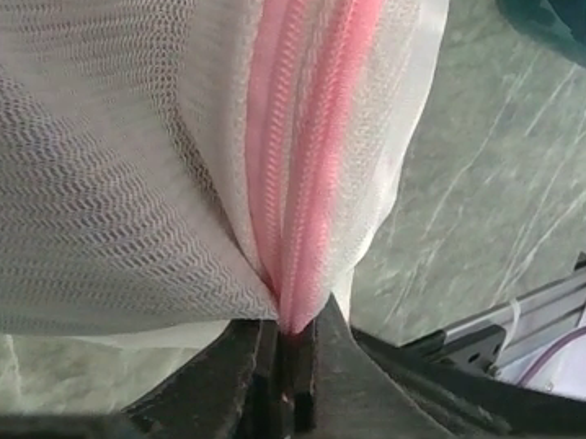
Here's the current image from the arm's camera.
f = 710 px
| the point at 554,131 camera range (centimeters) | 46.9 |
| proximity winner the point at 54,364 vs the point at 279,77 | point at 279,77 |
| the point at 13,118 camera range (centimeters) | 11.7 |
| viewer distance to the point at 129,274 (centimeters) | 12.2 |
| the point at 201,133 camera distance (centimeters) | 13.1 |
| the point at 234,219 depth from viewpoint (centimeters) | 12.9 |
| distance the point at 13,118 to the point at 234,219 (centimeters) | 4.0 |
